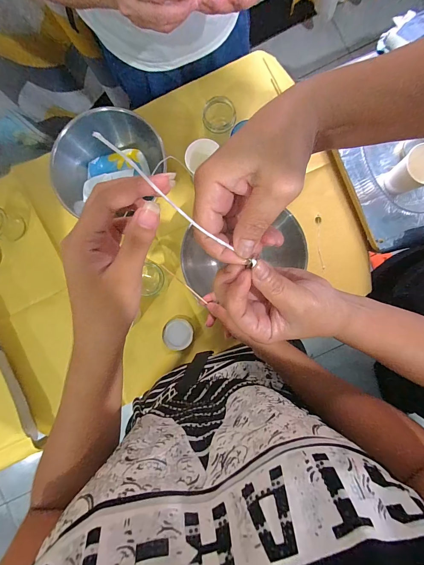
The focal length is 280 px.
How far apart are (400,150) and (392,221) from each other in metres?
0.145

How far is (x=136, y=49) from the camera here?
22.16 inches

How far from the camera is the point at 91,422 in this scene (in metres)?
0.247

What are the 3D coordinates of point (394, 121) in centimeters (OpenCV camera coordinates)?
(14.5, -12.8, 22.6)

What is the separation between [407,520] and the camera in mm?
160

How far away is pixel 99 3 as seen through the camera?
1.373 feet

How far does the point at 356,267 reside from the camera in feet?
2.045

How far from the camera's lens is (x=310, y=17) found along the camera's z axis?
1.256 metres

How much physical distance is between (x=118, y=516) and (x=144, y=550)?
2.7cm

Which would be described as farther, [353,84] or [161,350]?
[161,350]

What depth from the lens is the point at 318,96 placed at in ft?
0.620

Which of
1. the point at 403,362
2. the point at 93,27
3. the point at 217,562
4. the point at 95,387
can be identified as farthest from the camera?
the point at 93,27

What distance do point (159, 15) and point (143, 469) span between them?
50.1cm

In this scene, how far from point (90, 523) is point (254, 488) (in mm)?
110

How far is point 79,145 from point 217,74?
36.1 centimetres

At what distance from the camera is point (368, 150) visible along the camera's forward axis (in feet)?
1.908

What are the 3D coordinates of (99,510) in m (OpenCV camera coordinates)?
(-0.076, 0.154, 0.192)

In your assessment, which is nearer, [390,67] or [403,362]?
[390,67]

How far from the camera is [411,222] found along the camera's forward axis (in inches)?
22.96

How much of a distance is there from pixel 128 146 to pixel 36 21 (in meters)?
0.598

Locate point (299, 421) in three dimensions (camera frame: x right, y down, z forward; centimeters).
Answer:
(6.9, 11.1, 22.6)

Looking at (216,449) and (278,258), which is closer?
(216,449)

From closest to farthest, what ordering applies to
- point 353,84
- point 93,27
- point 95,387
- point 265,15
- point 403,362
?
point 353,84
point 95,387
point 403,362
point 93,27
point 265,15
